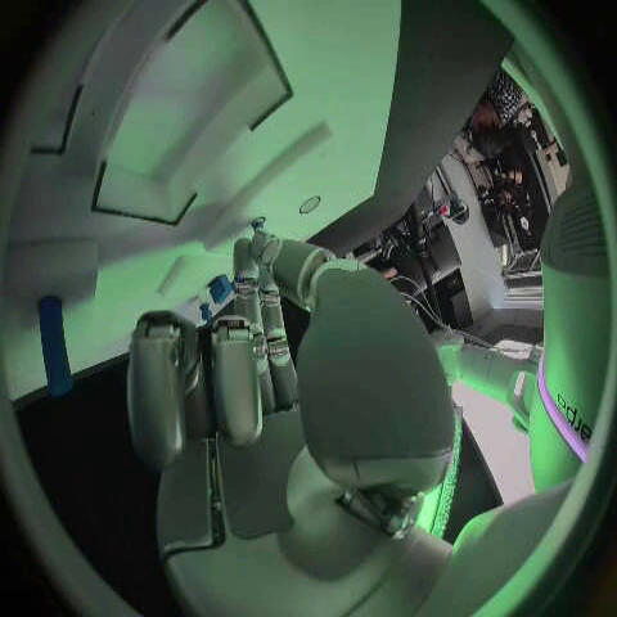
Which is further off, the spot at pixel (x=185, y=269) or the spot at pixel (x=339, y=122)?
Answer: Seen from the camera, of the spot at pixel (x=185, y=269) and the spot at pixel (x=339, y=122) the further one is the spot at pixel (x=185, y=269).
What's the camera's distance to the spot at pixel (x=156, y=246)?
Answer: Along the camera's viewing axis, the spot at pixel (x=156, y=246) is 3.3 inches out.
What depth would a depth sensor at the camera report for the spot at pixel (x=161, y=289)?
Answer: From the viewpoint of this photo, the spot at pixel (x=161, y=289) is 5.1 inches away.
